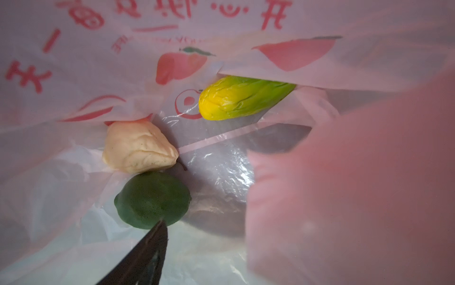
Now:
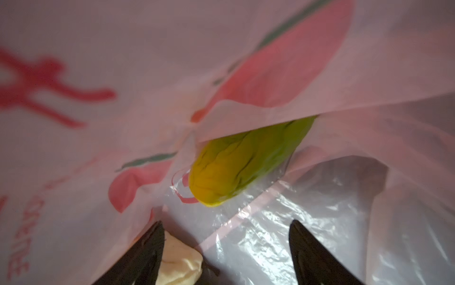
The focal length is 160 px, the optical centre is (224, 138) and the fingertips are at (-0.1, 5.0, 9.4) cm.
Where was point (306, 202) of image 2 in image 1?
[261, 142]
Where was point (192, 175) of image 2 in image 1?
[208, 92]
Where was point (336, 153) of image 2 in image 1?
[289, 121]
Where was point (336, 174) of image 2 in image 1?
[284, 133]
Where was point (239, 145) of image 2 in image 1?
[247, 85]
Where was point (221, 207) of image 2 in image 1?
[208, 128]
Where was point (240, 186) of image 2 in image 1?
[237, 109]
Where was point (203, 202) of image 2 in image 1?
[205, 114]
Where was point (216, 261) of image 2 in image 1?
[187, 162]
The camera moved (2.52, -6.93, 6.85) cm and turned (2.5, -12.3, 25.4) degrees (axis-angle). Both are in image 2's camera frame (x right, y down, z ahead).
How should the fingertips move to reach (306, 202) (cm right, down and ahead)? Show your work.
Same point in image 1: (261, 142)
Lens distortion: small
Without the rotation = (261, 142) rotated by (-2.5, 12.3, -25.4) degrees = (298, 124)
Disparity in y = 124 - 202 = -78 px
Pixels from centre = 124 - 138 = -14 px
Depth = (focal length * move down - pixels from centre * move ahead) / disparity = (160 * (-6.93) - (-14) * 6.85) / (-78) = (-1108.8 - (-95.9)) / (-78) = -1012.9 / (-78) = 13.0 cm
Right of the camera ≈ 6.7 cm
Down from the camera ≈ 4.9 cm
From the fingertips = (right, down, depth) - fingertips = (6.7, 4.9, 13.0) - (-0.1, 5.0, 9.4) = (6.8, -0.1, 3.6) cm
Between the fingers? no
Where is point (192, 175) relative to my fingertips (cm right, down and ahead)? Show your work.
Same point in image 1: (208, 92)
Lens distortion: small, but non-square pixels can throw off triangulation
Depth by eye ≈ 13.0 cm
Right of the camera ≈ -2.6 cm
Down from the camera ≈ 2.8 cm
From the fingertips = (right, down, depth) - fingertips = (-2.6, 2.8, 13.0) - (-0.1, 5.0, 9.4) = (-2.5, -2.2, 3.6) cm
Between the fingers? no
